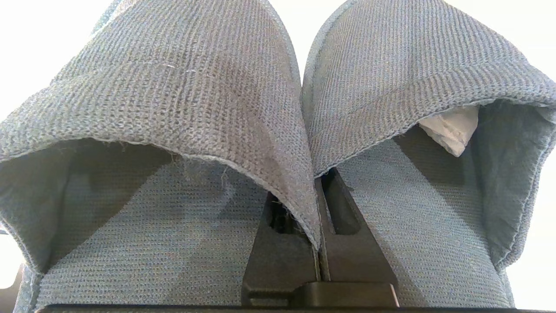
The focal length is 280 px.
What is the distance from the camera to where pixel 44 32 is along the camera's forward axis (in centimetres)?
50.6

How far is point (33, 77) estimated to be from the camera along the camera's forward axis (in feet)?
1.68

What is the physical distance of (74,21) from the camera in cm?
50.7

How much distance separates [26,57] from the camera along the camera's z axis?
508 mm

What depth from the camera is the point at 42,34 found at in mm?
506
